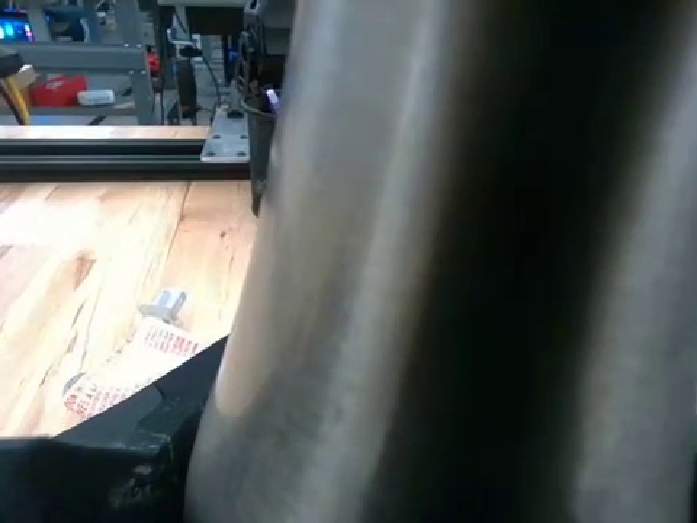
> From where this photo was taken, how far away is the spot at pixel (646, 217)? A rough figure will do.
roughly 5 cm
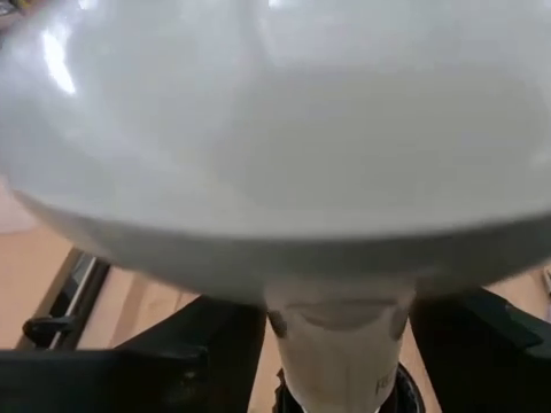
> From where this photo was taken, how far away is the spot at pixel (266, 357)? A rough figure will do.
roughly 50 cm
